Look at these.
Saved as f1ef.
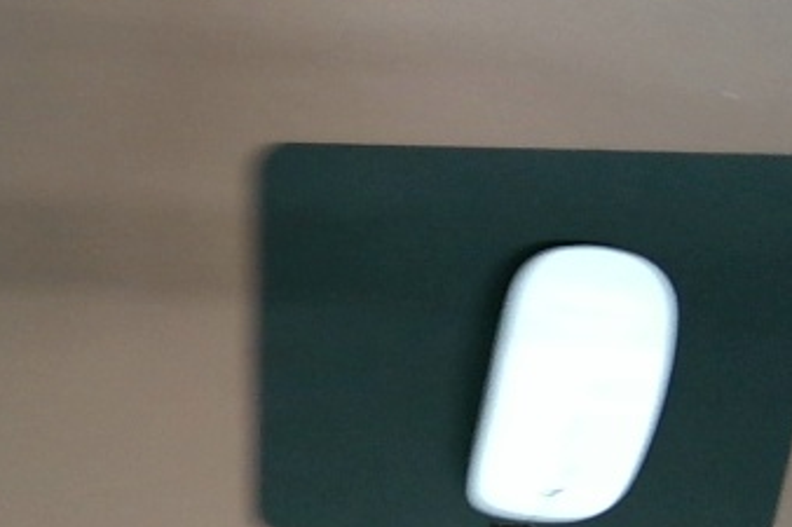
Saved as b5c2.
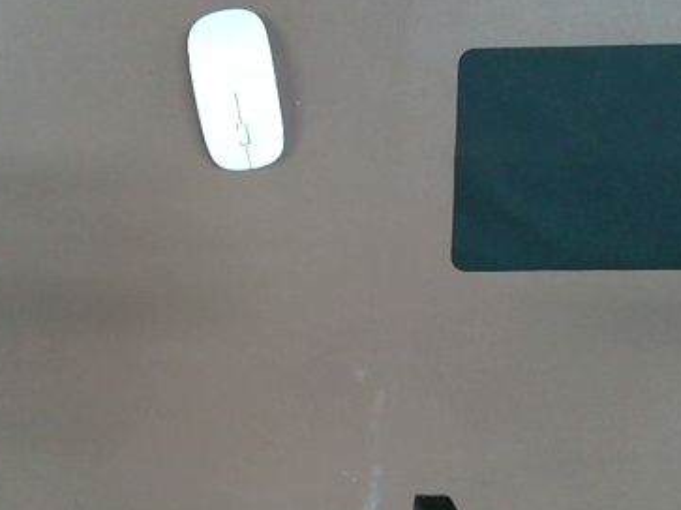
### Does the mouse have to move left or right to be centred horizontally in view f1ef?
left

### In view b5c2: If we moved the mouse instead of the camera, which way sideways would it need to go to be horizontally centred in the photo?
right

